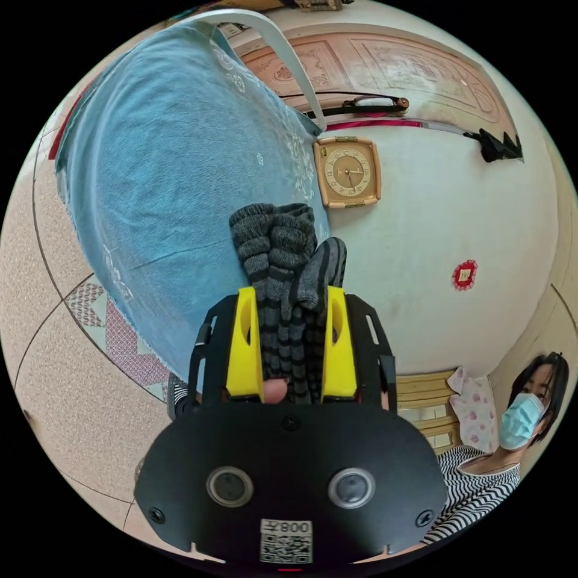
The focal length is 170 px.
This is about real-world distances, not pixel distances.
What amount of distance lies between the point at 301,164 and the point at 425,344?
79.27 inches

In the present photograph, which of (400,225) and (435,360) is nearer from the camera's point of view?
(400,225)

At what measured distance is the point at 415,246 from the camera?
0.979 m

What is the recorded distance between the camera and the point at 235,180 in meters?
0.180

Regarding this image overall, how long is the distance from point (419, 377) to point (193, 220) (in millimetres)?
2702

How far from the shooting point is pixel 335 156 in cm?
72.7

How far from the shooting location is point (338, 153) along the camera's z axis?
2.355 ft

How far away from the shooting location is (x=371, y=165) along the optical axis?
0.749 meters

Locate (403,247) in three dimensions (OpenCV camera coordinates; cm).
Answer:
(77.7, -33.0, 101.4)

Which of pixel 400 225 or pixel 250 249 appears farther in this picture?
pixel 400 225

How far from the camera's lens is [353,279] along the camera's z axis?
1.292 metres

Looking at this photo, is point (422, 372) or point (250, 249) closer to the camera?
point (250, 249)

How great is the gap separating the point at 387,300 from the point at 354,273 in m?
0.391

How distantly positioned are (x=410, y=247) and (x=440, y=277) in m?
0.394

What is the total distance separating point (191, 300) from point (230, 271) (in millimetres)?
53

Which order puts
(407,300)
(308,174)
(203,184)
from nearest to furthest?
(203,184) < (308,174) < (407,300)

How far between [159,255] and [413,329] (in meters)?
1.873

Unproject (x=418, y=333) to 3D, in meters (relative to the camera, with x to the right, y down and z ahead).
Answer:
(1.292, 0.405, 1.418)

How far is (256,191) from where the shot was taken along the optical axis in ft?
0.761

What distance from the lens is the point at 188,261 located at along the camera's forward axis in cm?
13.9

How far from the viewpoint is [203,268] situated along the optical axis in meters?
0.152

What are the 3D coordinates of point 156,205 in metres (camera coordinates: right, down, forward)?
(-0.115, -0.075, 0.103)

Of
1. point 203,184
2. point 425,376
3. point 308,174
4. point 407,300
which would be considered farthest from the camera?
point 425,376
